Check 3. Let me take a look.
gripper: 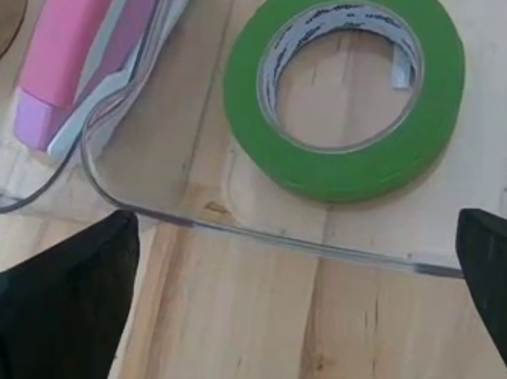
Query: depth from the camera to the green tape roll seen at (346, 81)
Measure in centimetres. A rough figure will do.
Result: approx. 26cm
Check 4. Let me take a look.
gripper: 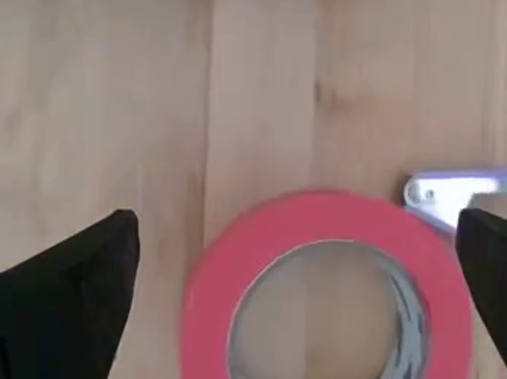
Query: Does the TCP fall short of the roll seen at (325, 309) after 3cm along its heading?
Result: yes
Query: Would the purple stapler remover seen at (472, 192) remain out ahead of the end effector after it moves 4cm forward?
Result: yes
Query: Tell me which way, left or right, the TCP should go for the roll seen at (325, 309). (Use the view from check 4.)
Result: right
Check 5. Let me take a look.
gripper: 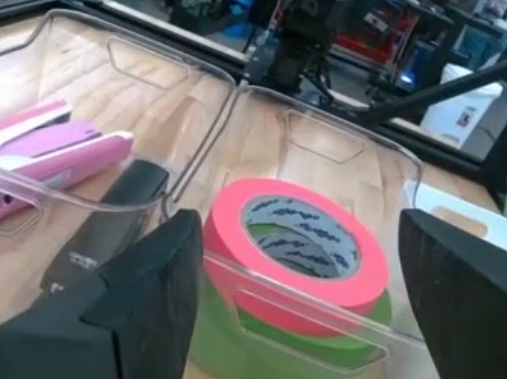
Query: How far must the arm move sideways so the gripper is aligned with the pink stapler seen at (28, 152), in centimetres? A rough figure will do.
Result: 19cm left
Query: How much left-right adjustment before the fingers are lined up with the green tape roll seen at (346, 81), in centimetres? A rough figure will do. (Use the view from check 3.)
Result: 4cm right
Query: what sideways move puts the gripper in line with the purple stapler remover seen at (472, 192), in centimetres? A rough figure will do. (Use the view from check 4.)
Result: 8cm right
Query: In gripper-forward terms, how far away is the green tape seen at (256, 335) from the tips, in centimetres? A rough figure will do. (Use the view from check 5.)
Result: approx. 13cm
